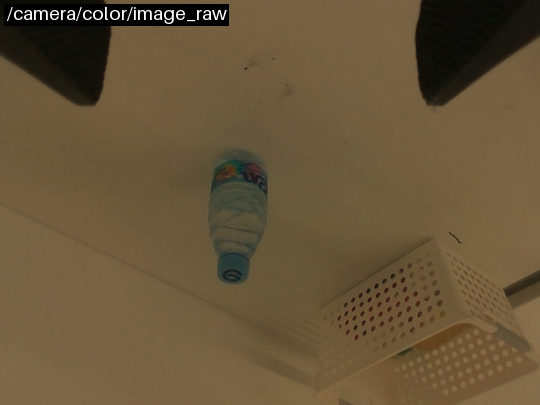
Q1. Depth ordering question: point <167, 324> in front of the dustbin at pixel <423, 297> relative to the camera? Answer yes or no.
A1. No.

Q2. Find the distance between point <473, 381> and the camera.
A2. ~71.4 cm.

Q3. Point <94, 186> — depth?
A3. ~65.1 cm.

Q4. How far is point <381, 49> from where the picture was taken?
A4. ~50.7 cm.

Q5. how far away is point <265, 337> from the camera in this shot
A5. ~88.1 cm.

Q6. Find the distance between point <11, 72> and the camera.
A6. ~54.2 cm.

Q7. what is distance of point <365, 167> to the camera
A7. ~61.0 cm.

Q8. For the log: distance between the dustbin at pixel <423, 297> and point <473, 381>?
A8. ~18.0 cm.

